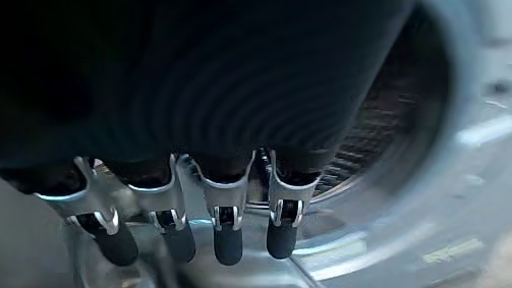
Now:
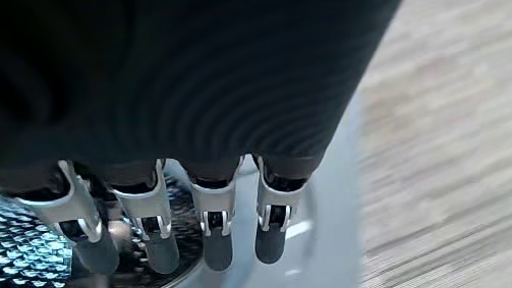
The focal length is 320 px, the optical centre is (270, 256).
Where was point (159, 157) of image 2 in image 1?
on the gripper
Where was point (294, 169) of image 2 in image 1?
on the gripper
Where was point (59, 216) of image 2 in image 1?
on the gripper
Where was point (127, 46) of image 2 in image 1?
on the gripper
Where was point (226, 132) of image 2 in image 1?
on the gripper
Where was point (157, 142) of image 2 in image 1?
on the gripper
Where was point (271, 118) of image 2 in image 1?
on the gripper
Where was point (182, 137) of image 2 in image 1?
on the gripper
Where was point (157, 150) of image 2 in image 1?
on the gripper
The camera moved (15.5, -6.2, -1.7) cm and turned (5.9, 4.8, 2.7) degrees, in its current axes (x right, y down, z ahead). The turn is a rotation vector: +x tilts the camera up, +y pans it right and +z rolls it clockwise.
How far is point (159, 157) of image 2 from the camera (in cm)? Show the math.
In image 1: it moves with the camera, so can't triangulate
Depth by eye ≈ 6.9 cm
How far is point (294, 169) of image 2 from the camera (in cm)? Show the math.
In image 1: it moves with the camera, so can't triangulate
Depth by eye ≈ 9.3 cm
